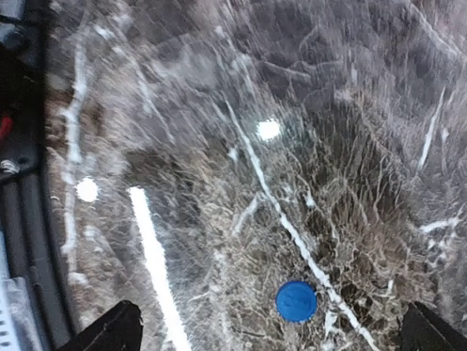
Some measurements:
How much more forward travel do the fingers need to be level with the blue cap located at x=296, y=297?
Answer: 9.9 cm.
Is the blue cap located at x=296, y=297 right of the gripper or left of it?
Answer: Going by the photo, right.
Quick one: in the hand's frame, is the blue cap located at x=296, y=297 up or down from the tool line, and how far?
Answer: You'd move 10.3 cm down.
